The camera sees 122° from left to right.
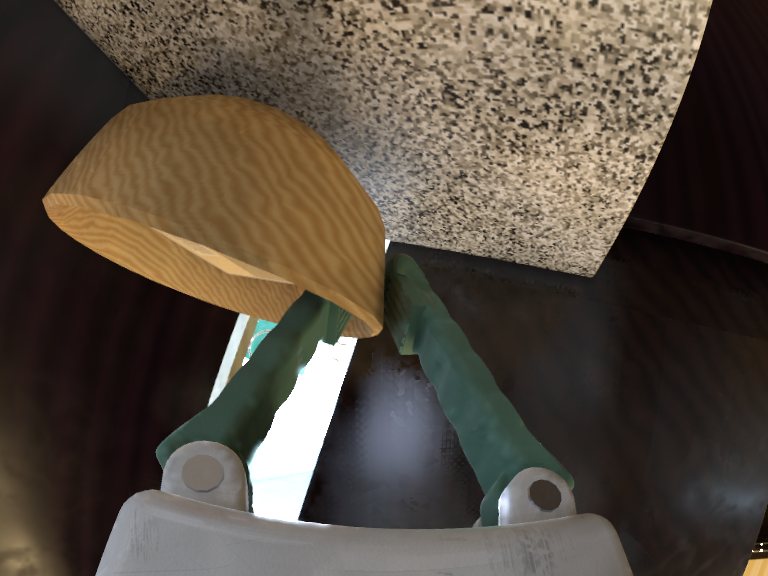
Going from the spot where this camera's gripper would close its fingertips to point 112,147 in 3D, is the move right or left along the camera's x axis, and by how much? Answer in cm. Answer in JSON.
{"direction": "left", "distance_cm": 8.2}

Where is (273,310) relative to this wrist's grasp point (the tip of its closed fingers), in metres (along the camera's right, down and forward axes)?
(-0.071, 0.020, 0.065)

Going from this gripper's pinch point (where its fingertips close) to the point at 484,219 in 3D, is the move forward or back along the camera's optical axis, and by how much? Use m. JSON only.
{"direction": "forward", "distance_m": 0.061}

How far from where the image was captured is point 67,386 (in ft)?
0.58

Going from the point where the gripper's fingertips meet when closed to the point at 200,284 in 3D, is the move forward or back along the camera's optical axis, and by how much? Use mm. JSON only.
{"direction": "forward", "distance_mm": 56}

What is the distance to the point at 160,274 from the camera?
21.3 centimetres

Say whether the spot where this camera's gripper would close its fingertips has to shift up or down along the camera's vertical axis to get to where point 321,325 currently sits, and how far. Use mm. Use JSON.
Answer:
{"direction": "down", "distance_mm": 19}

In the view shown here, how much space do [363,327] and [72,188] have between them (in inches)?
5.60

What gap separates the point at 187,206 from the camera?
0.277ft

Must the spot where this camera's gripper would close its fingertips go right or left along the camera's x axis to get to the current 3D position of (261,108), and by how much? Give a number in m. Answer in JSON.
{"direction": "left", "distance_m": 0.041}

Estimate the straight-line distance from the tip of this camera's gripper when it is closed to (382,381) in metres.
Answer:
0.15

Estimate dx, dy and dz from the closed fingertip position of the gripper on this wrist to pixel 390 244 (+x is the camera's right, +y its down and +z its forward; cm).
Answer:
(1.2, -3.8, 16.7)

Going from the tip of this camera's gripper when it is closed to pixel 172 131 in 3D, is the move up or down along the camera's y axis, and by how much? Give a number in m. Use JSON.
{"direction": "up", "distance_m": 0.044}

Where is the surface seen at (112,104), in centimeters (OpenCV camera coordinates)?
(-18.2, -12.3, 17.0)

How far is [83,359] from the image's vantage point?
188mm

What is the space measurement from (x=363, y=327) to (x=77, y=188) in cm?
14.0

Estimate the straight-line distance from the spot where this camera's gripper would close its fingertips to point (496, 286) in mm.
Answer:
159

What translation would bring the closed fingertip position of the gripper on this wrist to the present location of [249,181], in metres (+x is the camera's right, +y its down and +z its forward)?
(-0.033, -0.027, -0.080)

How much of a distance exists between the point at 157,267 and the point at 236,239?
16.7 cm

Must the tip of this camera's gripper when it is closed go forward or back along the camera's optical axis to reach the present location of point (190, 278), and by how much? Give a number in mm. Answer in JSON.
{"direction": "forward", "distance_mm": 52}
